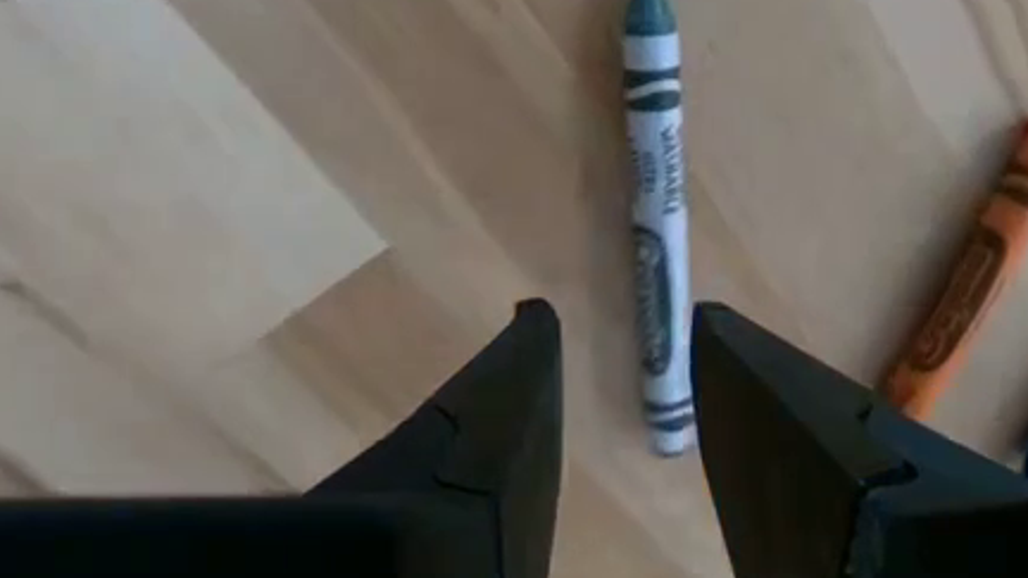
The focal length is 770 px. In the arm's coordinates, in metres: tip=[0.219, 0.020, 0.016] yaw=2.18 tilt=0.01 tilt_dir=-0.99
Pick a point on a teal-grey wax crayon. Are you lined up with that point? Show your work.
Teal-grey wax crayon: pixel (655, 196)
Where the gripper would land: (626, 252)
Error right in the picture ≈ 0.004 m
Error up in the picture ≈ 0.012 m
Picture right, in the arm's axes = (cos(yaw), sin(yaw)) = (cos(2.18), sin(2.18)) = (-0.572, 0.820)
Picture up, in the arm's axes = (-sin(yaw), cos(yaw)) = (-0.820, -0.572)
Move = error right × picture right + error up × picture up = 0.004 × (-0.572, 0.820) + 0.012 × (-0.820, -0.572) = (-0.012, -0.004) m
Goal = tip + move = (0.219, 0.020) + (-0.012, -0.004) = (0.207, 0.016) m
Length of the move = √((-0.012)² + (-0.004)²) = 0.013 m
Lined up (within 0.02 m)? 0.013 < 0.02, so yes
